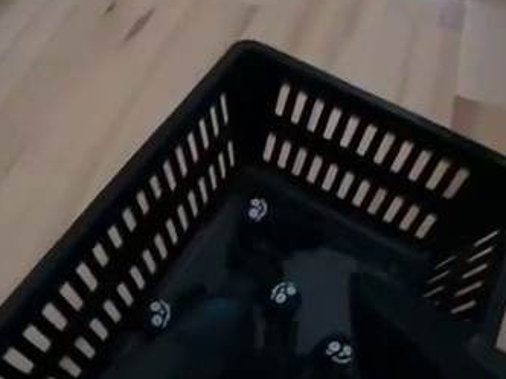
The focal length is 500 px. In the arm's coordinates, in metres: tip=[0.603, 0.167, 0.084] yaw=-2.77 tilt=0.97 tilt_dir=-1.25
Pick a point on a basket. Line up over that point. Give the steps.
Basket: at (387, 177)
Where the gripper would land: (286, 376)
Error right in the image ≈ 0.035 m
Error up in the image ≈ 0.066 m
Image right, in the arm's axes = (cos(yaw), sin(yaw)) = (cos(-2.77), sin(-2.77)) = (-0.932, -0.363)
Image up, in the arm's axes = (-sin(yaw), cos(yaw)) = (0.363, -0.932)
Move = error right · image right + error up · image up = 0.035 · (-0.932, -0.363) + 0.066 · (0.363, -0.932) = (-0.009, -0.074) m
New position = tip + move = (0.603, 0.167) + (-0.009, -0.074) = (0.594, 0.093) m
Distance to move = √((-0.009)² + (-0.074)²) = 0.075 m
Lined up to begin with (within 0.02 m)? 0.075 ≥ 0.02, so no
